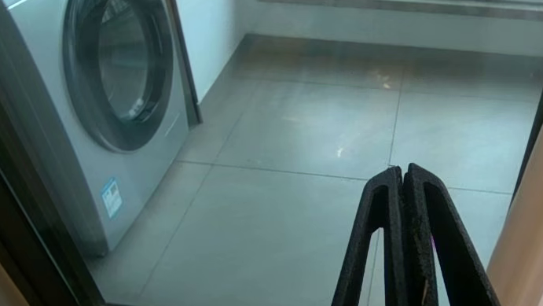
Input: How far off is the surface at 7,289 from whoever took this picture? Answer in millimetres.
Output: about 1086 mm
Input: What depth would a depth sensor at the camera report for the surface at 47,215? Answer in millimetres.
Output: about 1027 mm
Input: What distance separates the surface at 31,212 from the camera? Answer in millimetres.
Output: about 1005 mm
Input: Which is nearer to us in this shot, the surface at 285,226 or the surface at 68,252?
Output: the surface at 68,252
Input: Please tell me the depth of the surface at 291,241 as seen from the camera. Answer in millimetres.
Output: about 1372 mm
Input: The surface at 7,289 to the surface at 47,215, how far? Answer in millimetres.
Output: about 196 mm
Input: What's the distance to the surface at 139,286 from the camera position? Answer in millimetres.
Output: about 1306 mm
